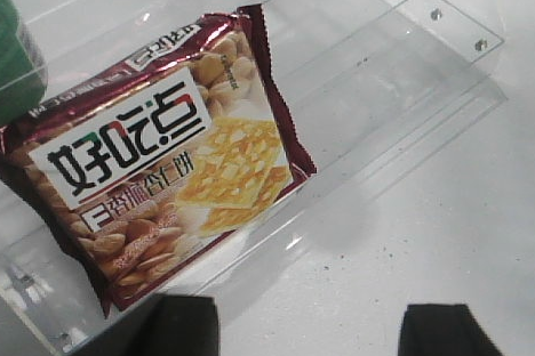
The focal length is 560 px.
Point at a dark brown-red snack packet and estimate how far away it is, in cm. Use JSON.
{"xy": [160, 154], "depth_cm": 27.4}
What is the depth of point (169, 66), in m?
0.261
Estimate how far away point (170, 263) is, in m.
0.314
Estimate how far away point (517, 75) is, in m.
0.426
